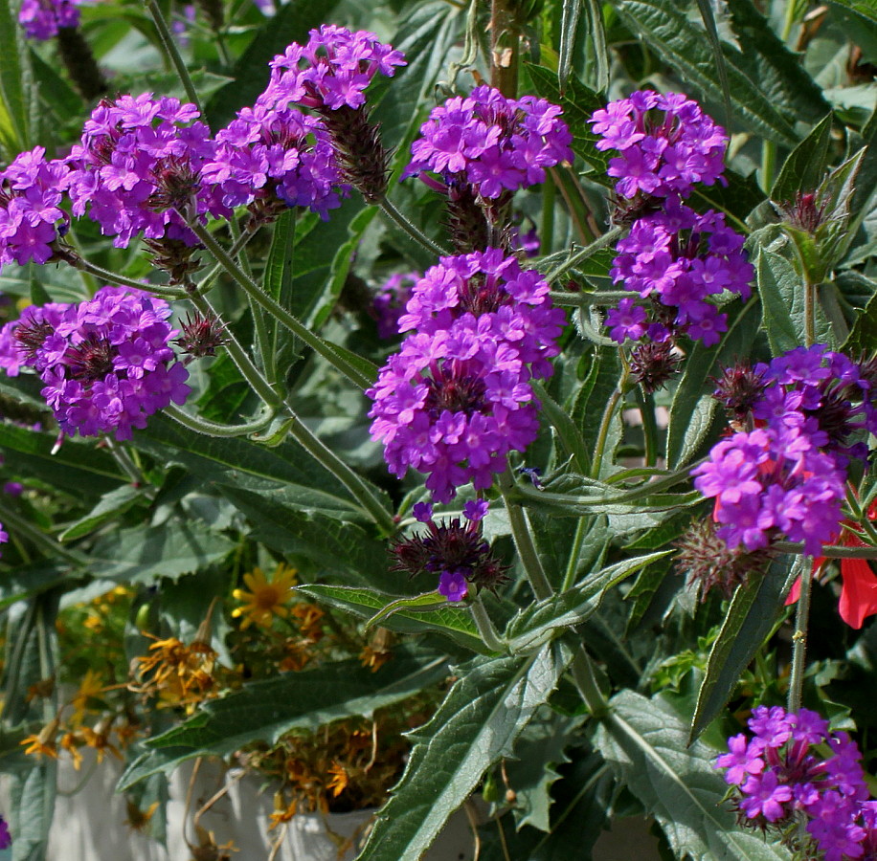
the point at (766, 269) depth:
38 centimeters
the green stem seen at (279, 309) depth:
38 centimeters
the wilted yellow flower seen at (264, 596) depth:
51 centimeters
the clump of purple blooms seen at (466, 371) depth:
33 centimeters
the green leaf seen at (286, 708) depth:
46 centimeters
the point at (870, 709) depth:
44 centimeters
